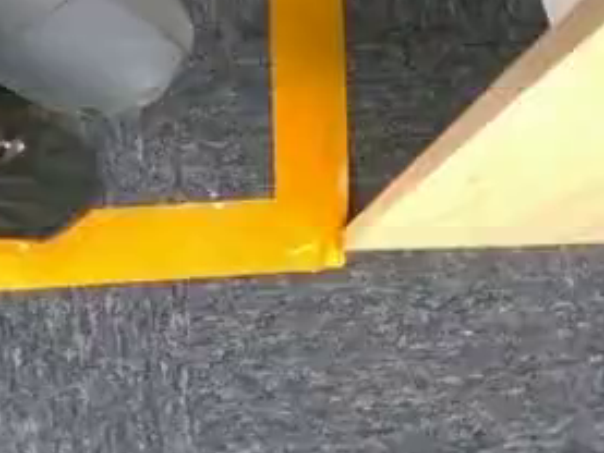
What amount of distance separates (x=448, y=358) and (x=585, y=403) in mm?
119

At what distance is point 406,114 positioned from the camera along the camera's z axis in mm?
808

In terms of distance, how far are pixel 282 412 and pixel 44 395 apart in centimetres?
19.1

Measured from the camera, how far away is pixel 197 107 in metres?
0.784

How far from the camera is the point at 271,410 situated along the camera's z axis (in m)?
0.750

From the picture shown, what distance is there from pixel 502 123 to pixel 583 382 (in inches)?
16.88

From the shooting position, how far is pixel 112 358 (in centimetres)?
74.0

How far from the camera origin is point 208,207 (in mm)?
772

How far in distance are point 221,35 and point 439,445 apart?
38.1 centimetres

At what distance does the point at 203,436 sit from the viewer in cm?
73.9

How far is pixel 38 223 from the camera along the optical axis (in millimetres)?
737

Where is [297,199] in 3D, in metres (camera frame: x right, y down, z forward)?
(-0.006, -0.021, 0.783)

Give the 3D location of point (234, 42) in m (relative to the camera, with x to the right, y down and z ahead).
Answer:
(-0.059, -0.152, 0.798)

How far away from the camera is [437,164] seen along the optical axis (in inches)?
20.46

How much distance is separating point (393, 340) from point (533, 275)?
12.9 centimetres

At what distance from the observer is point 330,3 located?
814mm

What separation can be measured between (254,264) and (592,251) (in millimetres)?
281

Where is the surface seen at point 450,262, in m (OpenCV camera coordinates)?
(0.118, 0.031, 0.792)
